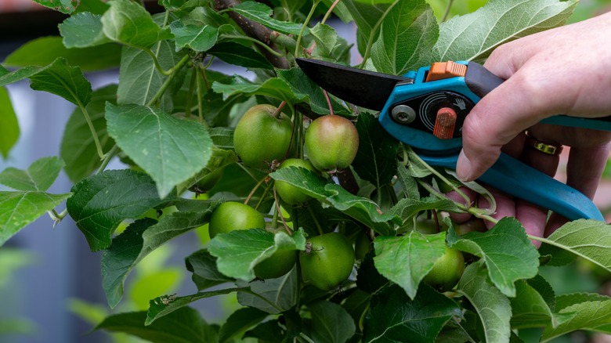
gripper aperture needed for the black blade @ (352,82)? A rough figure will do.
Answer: 17 mm
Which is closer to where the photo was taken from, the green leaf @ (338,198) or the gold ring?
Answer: The green leaf
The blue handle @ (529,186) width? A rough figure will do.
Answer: 16 mm
